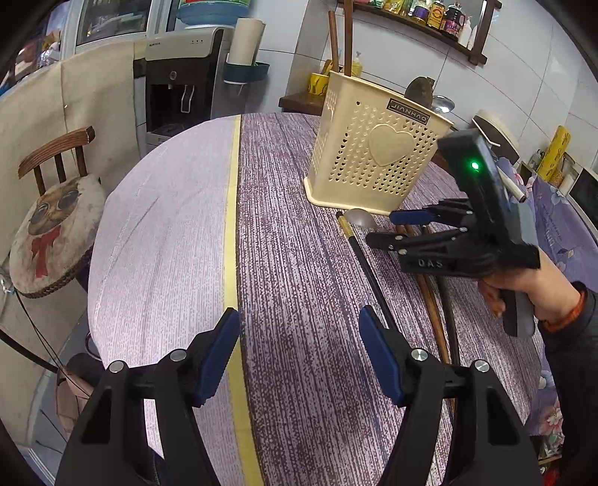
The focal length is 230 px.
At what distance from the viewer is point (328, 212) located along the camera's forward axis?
26.4 centimetres

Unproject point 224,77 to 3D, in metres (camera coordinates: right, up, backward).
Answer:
(-0.233, 0.541, -0.534)

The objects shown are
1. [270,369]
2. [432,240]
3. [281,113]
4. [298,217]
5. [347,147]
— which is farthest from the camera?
[281,113]

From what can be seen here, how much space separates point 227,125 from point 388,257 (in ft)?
1.241

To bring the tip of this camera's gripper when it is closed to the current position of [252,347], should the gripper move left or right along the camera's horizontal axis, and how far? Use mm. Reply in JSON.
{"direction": "left", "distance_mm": 32}

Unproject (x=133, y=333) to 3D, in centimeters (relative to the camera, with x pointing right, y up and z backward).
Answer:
(-12.0, -6.0, -12.6)

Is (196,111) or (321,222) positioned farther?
(196,111)

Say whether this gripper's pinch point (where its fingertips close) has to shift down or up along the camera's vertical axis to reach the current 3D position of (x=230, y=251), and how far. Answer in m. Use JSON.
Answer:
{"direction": "up", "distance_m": 0.035}

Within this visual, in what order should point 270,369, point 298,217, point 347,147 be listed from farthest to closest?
point 298,217 > point 347,147 > point 270,369

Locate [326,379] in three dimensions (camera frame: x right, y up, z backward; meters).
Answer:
(0.019, -0.090, -0.142)

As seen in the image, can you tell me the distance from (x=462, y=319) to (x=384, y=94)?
24.7cm

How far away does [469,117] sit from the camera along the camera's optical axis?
786 mm

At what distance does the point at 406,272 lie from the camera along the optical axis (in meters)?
0.174

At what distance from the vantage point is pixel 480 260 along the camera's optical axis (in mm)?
124

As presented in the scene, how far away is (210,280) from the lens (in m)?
0.172

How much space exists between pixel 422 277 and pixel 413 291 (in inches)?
1.01

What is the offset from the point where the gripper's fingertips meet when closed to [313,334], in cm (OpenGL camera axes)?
(1.0, -2.8, -3.2)

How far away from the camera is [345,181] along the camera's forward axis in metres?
0.248

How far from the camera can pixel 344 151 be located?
0.216 m

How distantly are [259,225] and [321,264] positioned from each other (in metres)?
0.072

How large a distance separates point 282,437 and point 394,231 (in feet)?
0.828

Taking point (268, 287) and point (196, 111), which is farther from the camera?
point (196, 111)

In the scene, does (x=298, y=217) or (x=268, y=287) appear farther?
(x=298, y=217)

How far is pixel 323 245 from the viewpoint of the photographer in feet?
0.743

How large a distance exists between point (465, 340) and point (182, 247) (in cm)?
29.8

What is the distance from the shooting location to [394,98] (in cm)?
16.8

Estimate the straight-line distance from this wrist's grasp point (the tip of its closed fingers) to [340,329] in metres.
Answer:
0.057
